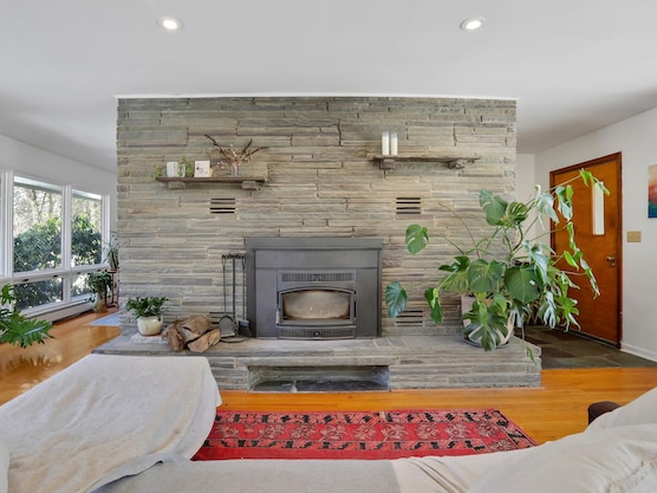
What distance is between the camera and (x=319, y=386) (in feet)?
8.20

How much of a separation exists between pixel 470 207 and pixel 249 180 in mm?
1978

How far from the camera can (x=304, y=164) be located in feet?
9.43

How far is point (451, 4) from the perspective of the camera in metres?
1.77

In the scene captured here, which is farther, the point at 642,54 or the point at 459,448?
the point at 642,54

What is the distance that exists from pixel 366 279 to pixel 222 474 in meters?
2.09

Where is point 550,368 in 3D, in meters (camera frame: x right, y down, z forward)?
(1.92, 1.06, 2.90)

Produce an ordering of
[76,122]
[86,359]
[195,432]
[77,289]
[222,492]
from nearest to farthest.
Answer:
[222,492]
[195,432]
[86,359]
[76,122]
[77,289]

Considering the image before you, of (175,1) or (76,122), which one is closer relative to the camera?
(175,1)

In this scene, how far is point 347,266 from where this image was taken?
2.82 metres

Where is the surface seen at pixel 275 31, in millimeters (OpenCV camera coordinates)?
(-321, -1300, 1953)

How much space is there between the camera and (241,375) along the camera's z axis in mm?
2431

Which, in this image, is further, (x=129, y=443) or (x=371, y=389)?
(x=371, y=389)

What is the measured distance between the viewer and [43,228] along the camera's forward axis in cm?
431

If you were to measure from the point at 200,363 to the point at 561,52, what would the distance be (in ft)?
9.89

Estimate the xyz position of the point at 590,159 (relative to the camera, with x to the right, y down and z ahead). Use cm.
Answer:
(297, -99, 382)

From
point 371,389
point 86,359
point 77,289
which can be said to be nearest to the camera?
point 86,359

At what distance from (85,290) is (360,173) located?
4907mm

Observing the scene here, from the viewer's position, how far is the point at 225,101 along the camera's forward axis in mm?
2836

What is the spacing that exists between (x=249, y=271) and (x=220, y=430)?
1.27 metres

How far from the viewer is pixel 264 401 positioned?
2.28 meters

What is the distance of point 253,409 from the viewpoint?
84.9 inches

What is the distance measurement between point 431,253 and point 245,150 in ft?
6.20
